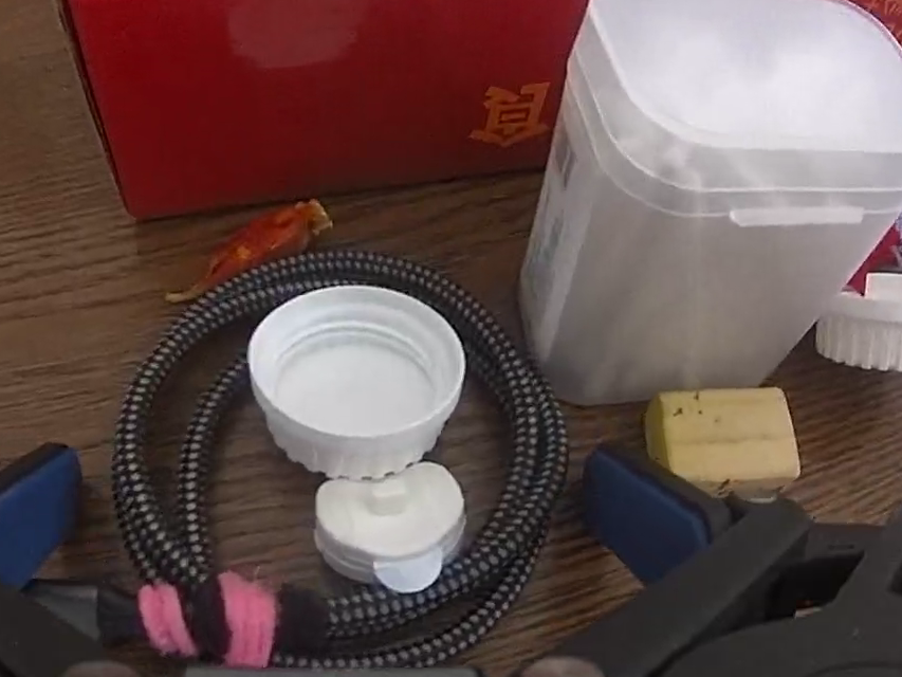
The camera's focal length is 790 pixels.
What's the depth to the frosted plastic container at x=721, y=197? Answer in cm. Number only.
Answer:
10.5
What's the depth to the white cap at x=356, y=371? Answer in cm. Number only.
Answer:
14.7
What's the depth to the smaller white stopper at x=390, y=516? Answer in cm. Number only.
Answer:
13.4
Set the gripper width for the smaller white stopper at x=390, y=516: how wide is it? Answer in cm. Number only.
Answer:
2.7
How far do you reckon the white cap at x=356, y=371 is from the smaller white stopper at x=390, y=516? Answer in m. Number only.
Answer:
0.028
